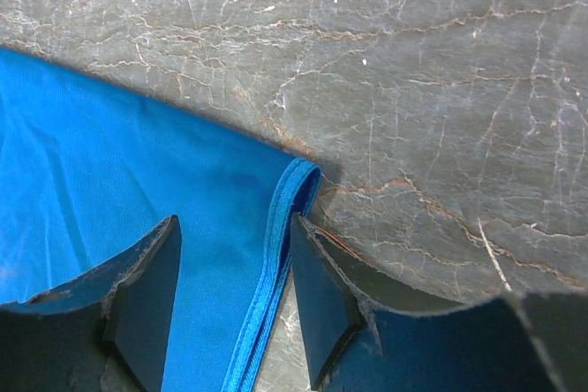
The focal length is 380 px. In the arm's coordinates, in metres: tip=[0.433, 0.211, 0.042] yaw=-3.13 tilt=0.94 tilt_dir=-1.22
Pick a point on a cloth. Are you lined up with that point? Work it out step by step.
Cloth: pixel (31, 162)
Spot straight below the gripper: (257, 217)
Gap right in the image ≈ -0.163 m
Gap up in the image ≈ 0.027 m
Image right, in the arm's axes = (cos(yaw), sin(yaw)) = (cos(-3.13), sin(-3.13)) = (-1.000, -0.012)
Image up, in the arm's axes = (-sin(yaw), cos(yaw)) = (0.012, -1.000)
Move = gap right × image right + gap up × image up = -0.163 × (-1.000, -0.012) + 0.027 × (0.012, -1.000) = (0.163, -0.025) m
Target = tip + move = (0.433, 0.211) + (0.163, -0.025) = (0.596, 0.186) m
Length of the move = √(0.163² + (-0.025)²) = 0.165 m
Lined up (within 0.02 m)? 0.165 ≥ 0.02, so no
